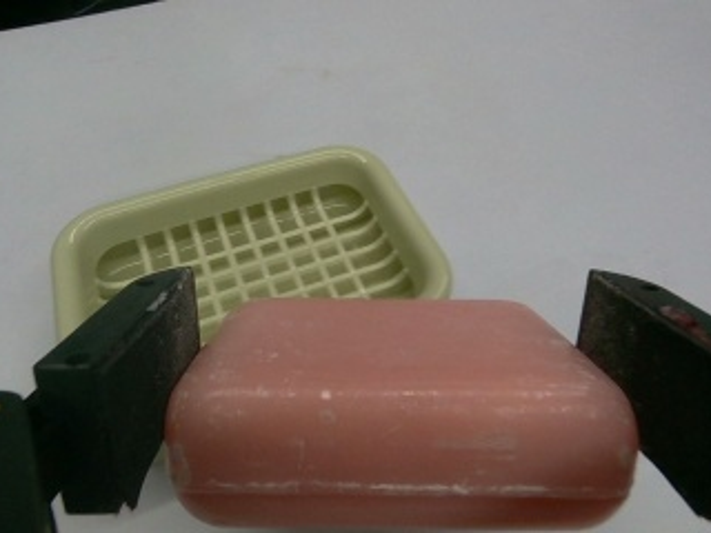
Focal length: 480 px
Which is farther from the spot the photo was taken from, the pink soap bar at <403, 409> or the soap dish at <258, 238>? The soap dish.
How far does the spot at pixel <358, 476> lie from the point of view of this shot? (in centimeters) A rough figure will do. 7 centimeters.
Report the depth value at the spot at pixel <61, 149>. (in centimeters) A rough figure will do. 23 centimeters.
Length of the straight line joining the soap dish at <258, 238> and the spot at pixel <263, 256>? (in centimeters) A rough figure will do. 1 centimeter.
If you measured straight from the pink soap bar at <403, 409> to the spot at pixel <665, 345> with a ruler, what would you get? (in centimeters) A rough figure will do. 4 centimeters.
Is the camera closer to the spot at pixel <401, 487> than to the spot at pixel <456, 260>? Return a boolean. True
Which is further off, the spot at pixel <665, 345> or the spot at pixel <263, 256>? The spot at pixel <263, 256>.
